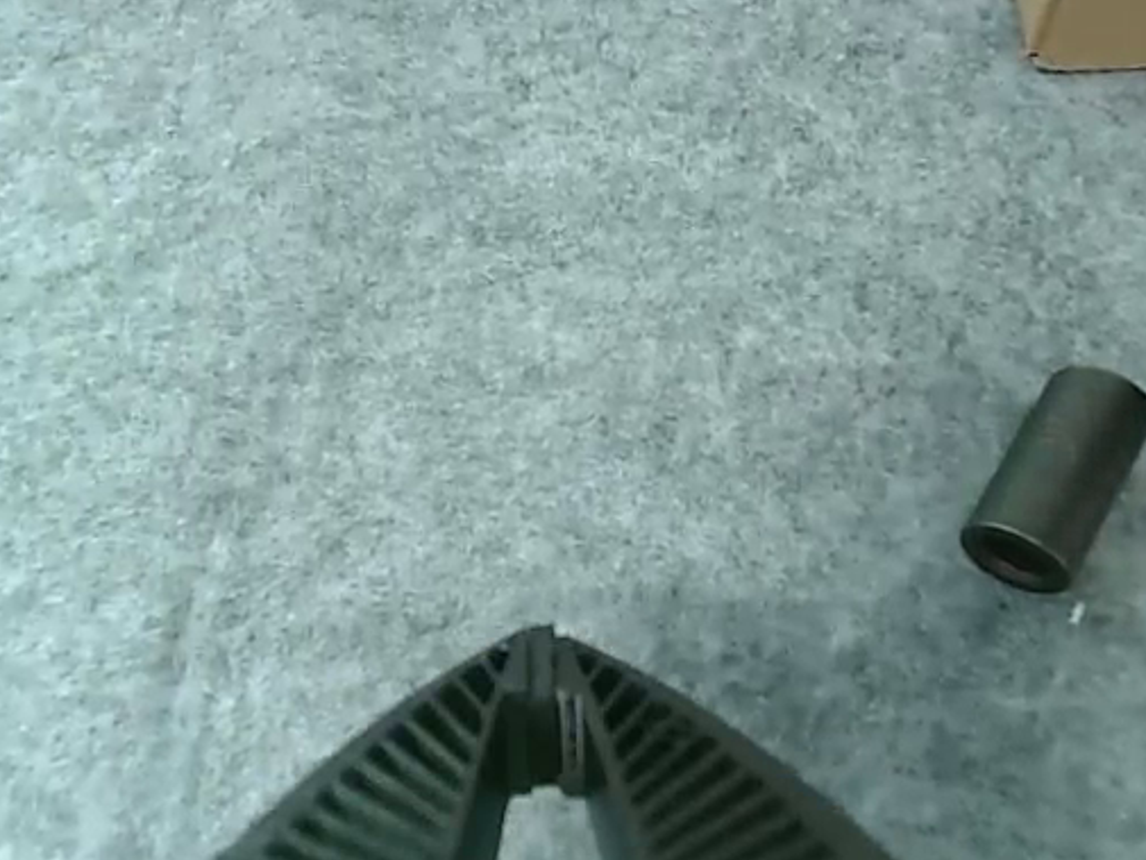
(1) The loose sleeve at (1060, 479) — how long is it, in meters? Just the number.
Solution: 0.037
